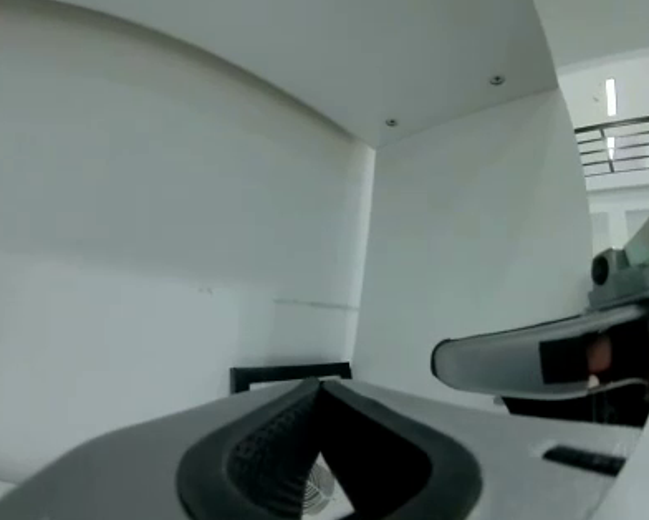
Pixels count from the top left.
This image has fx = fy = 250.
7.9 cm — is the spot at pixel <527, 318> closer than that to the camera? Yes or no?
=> no
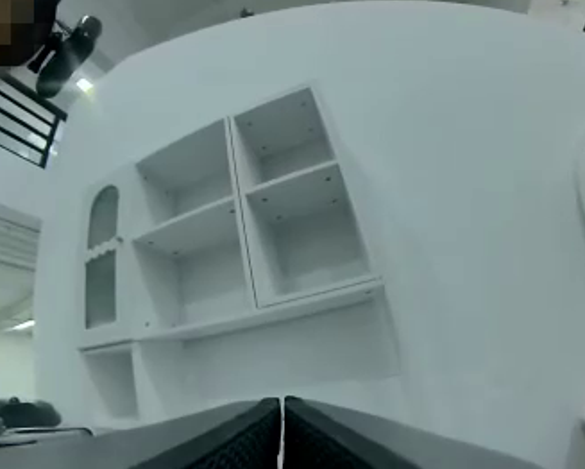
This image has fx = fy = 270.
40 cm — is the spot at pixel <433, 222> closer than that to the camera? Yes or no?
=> no
